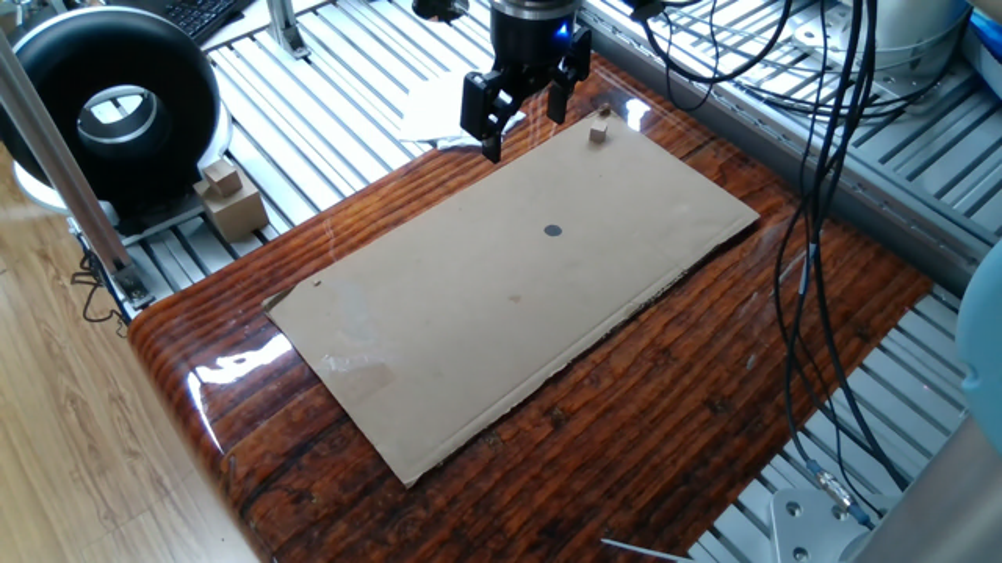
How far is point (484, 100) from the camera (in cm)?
64.6
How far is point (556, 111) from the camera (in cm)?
75.4
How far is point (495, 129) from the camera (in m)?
0.683
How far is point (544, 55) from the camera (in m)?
0.629
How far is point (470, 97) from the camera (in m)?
0.656
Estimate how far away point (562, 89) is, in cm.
72.6
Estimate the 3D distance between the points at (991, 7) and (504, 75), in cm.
38.0
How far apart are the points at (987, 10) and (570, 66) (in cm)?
41.7
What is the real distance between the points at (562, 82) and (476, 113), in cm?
10.2
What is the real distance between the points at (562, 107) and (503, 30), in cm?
14.1
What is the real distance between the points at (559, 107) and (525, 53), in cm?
12.7
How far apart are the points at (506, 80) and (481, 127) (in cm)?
4.8
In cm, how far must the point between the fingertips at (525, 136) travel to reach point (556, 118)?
4.2
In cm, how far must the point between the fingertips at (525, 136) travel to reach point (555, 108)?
4.4
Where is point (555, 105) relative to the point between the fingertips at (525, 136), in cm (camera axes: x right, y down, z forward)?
3.1, -3.3, 0.5
